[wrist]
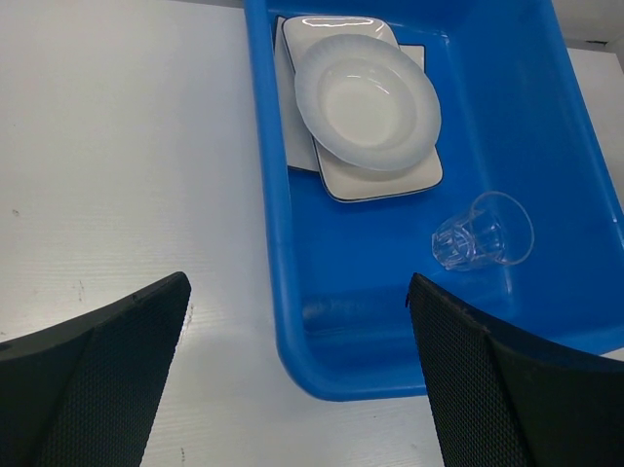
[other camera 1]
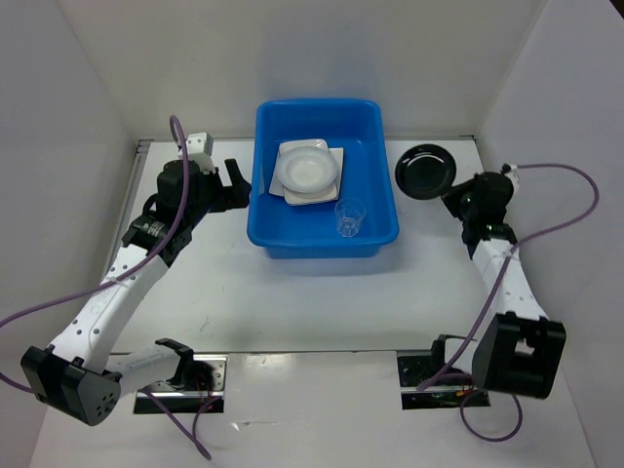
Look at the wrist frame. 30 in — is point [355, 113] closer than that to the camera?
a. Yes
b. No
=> a
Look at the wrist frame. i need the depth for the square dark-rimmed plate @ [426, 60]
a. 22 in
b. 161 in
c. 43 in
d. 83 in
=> a
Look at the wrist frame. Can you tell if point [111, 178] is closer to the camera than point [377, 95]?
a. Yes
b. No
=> a
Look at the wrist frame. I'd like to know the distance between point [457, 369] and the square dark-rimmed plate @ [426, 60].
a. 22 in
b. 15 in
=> a
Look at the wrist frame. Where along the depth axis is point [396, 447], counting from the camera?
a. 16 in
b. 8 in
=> a
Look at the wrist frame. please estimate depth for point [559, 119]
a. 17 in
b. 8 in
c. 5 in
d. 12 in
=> a
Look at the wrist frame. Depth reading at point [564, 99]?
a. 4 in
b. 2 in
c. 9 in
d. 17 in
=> d
